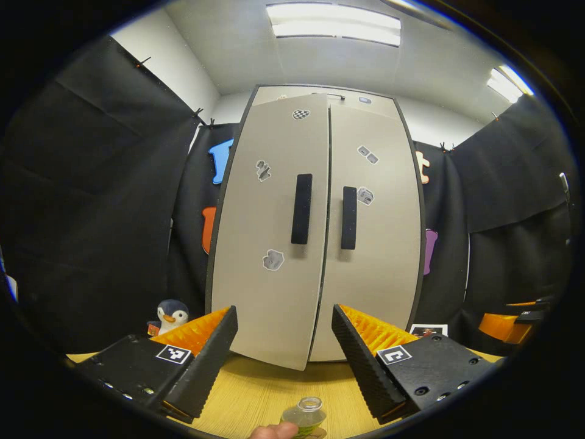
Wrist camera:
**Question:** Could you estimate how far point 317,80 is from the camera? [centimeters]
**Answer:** 179.3

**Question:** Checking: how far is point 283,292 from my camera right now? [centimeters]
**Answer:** 41.0

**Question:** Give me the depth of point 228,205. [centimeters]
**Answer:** 47.6

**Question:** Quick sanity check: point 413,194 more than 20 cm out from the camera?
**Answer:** Yes

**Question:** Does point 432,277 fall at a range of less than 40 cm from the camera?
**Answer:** No

